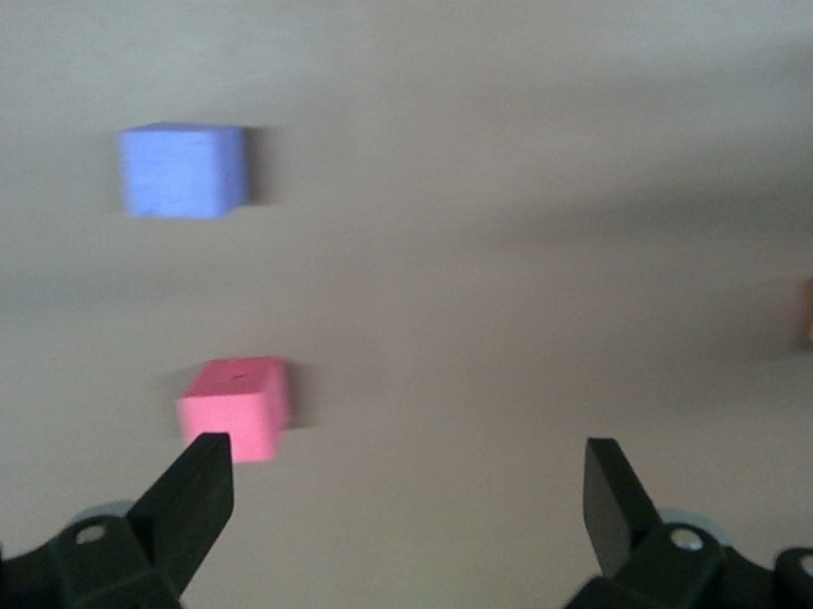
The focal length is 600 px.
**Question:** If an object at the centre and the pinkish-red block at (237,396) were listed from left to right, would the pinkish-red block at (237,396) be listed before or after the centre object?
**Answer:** Before.

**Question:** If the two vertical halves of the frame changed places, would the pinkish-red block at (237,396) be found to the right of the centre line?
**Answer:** Yes.

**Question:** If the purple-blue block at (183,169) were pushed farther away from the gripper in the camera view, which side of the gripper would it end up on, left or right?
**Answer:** Left.

